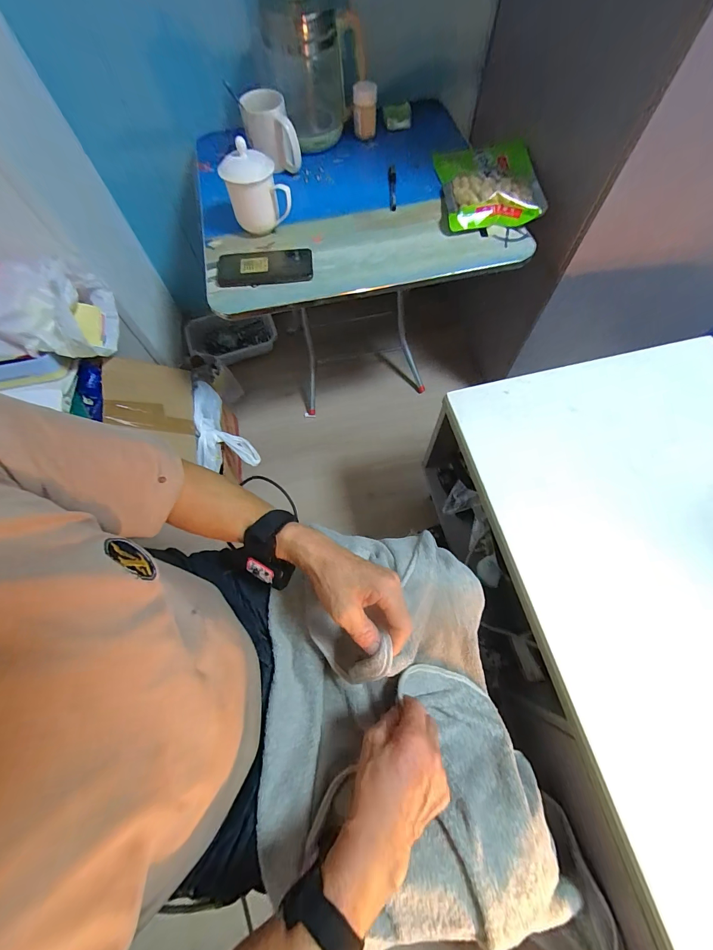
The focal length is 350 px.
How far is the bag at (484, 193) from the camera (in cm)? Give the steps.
Opposite edges: (443, 210), (544, 194)
True size across the view ~ 19.3 cm
Size in the image = sqrt((544 - 443)**2 + (210 - 194)**2) = 102 px
Distance = focal length * true size / size in the image = 350 * 19.3 / 102 = 66.2 cm
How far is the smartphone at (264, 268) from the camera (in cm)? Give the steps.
Opposite edges: (216, 272), (313, 264)
True size across the view ~ 16.9 cm
Size in the image = sqrt((313 - 216)**2 + (272 - 264)**2) = 97 px
Distance = focal length * true size / size in the image = 350 * 16.9 / 97 = 61.0 cm
